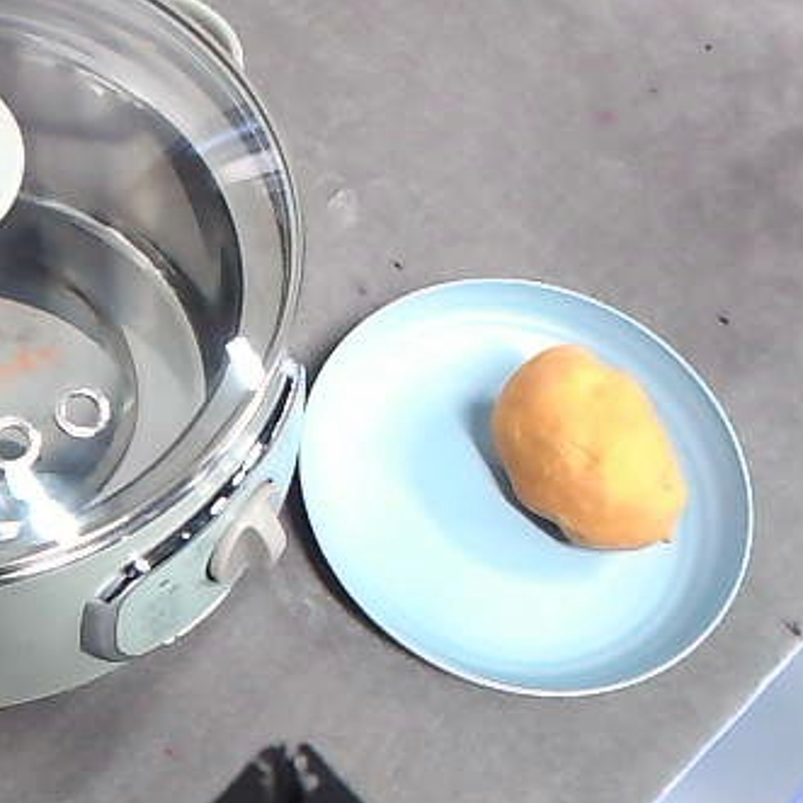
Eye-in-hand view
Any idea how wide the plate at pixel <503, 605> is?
19.6 centimeters.
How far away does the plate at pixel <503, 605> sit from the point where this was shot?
46.5 centimeters.
